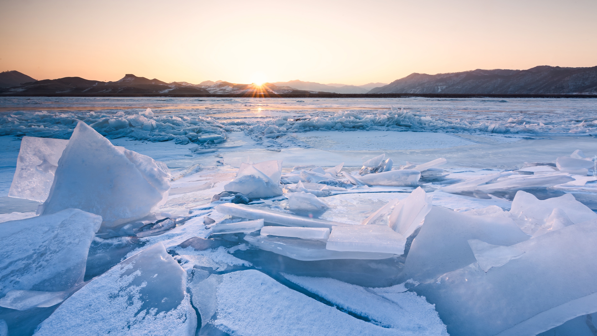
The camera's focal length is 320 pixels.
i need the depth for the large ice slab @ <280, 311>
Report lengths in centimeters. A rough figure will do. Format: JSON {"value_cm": 113}
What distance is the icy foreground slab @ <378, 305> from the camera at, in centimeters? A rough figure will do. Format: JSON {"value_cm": 117}
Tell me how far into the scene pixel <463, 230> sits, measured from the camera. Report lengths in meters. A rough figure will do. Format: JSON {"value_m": 1.36}
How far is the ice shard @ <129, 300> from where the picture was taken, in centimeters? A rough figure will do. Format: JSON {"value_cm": 116}
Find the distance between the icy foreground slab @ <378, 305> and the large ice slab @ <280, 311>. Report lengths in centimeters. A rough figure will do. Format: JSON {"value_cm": 36}
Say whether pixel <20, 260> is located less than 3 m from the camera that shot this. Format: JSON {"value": true}
